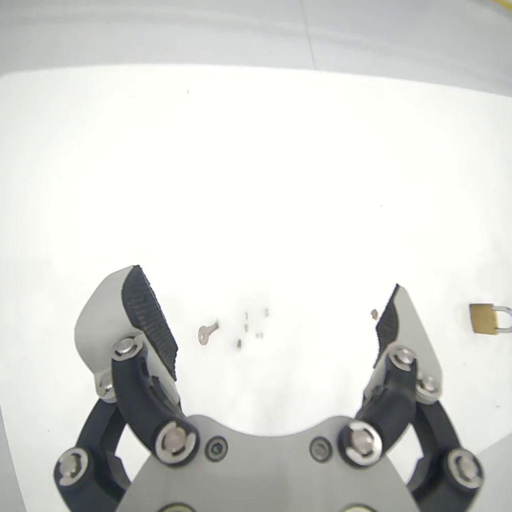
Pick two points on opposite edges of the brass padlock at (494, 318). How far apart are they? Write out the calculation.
Actual size ≈ 4.1 cm
Edge pixels: (494, 305), (494, 334)
Size in pixels = 334 − 305 = 29 px
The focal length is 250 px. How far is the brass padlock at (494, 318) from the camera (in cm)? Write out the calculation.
Distance from the camera = focal length × actual size / size in pixels = 250 × 4.1 / 29 = 35.3 cm
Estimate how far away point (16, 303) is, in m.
0.223
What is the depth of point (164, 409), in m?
0.070
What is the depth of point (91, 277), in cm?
24.3
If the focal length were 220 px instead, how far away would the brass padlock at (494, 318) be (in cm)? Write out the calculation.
Distance from the camera = focal length × actual size / size in pixels = 220 × 4.1 / 29 = 31.1 cm
